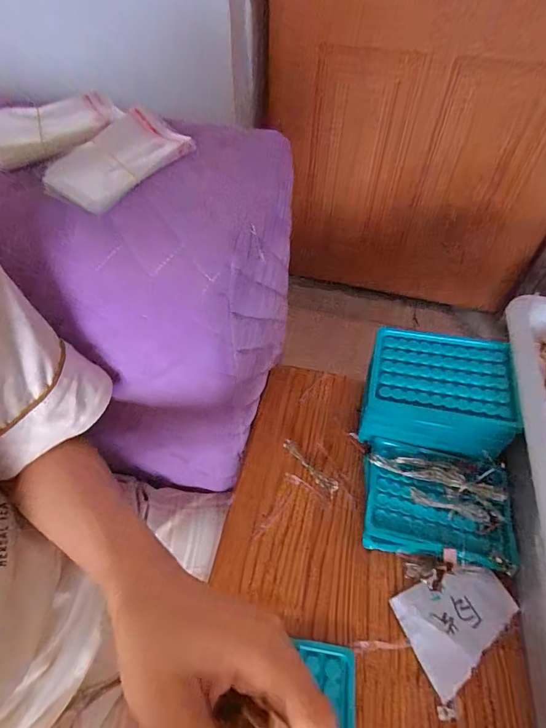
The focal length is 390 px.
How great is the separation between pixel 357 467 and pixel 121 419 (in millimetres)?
245

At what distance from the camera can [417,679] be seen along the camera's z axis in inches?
11.64

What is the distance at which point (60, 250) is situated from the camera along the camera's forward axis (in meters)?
0.280

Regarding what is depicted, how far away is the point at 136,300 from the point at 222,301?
6.3 centimetres

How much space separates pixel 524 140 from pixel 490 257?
0.357 meters

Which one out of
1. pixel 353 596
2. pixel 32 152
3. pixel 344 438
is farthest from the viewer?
pixel 344 438

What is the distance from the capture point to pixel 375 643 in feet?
1.017

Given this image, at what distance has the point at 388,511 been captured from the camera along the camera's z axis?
35.8 cm

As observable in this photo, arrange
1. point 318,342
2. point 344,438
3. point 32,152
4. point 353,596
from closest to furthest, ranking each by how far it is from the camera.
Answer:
1. point 32,152
2. point 353,596
3. point 344,438
4. point 318,342

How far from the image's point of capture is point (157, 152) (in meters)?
0.305

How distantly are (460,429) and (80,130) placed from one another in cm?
42.0

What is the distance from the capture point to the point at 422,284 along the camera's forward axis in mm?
1282

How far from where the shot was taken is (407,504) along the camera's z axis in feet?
1.181

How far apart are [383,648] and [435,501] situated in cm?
12.7

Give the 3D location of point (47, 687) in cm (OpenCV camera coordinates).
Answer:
(-17.0, 24.3, 28.9)

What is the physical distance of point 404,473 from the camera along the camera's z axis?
0.372 meters

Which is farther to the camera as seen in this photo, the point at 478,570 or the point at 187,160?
the point at 478,570

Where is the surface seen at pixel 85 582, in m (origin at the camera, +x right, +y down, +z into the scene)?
(-0.155, 0.181, 0.319)

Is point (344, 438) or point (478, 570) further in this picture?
point (344, 438)

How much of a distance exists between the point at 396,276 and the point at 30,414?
1.276 metres

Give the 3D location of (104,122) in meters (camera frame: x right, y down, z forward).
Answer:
(-0.142, -0.204, 0.325)

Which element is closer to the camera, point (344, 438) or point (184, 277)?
point (184, 277)

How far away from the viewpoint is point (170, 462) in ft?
1.380
